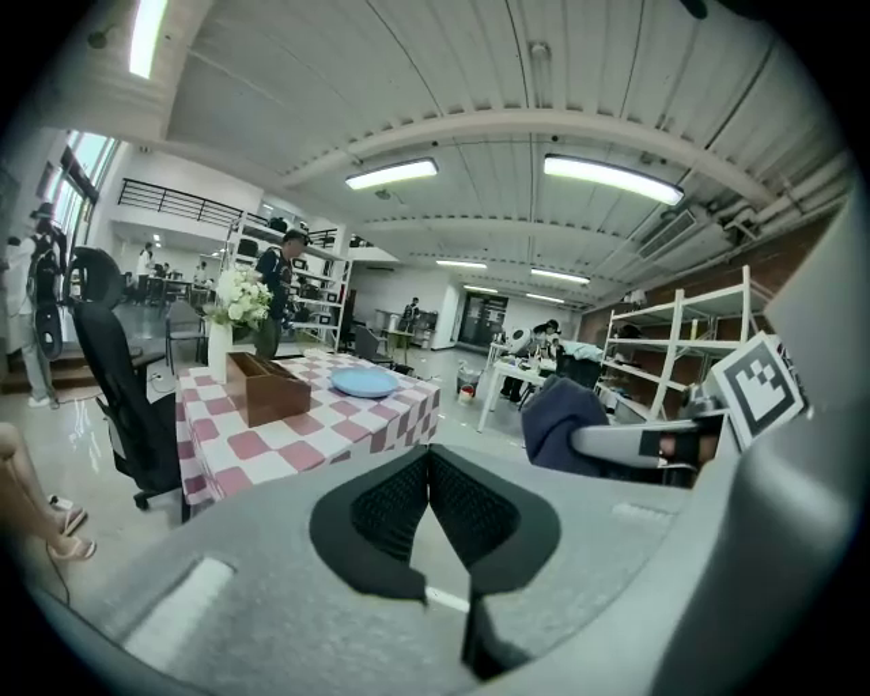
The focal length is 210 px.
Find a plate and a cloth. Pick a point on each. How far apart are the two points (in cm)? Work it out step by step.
Plate: at (370, 382), depth: about 76.1 cm
Cloth: at (566, 407), depth: about 16.3 cm
Gap across the image: about 35.9 cm
Depth gap = 76.1 - 16.3 = 59.8 cm
Straight-line distance = sqrt(gap across the image^2 + depth gap^2) = sqrt(35.9^2 + 59.8^2) = 69.7 cm
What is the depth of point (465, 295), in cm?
565.3
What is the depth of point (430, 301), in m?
5.398
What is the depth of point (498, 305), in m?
5.419
